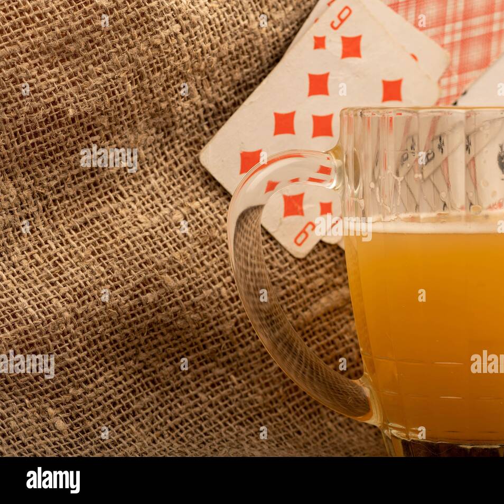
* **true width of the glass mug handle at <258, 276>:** 4.4 centimetres.
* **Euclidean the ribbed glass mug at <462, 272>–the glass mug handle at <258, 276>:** 7.0 centimetres.
